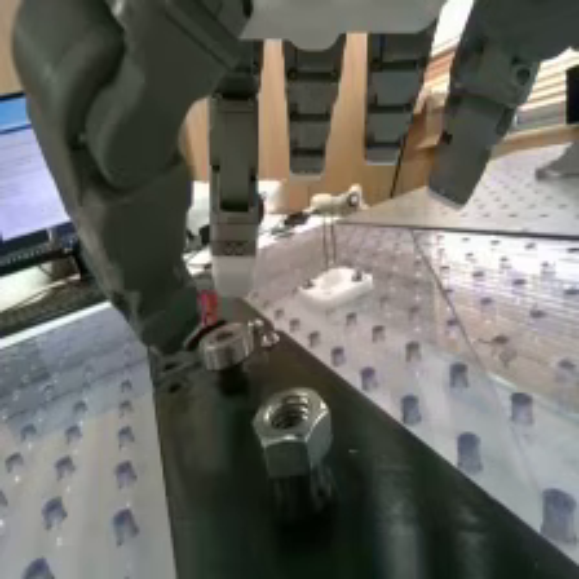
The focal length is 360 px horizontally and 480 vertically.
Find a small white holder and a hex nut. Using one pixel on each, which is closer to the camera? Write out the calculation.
Small white holder: at (337, 285), depth ≈ 22.9 cm
Hex nut: at (293, 432), depth ≈ 8.6 cm
Depths: 8.6 < 22.9
Answer: hex nut
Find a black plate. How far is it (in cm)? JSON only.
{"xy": [376, 518], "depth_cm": 8.4}
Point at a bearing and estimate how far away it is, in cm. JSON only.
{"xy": [228, 345], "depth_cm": 14.7}
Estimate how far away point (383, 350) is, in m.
0.16
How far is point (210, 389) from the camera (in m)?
0.16
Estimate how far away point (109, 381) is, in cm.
21.4
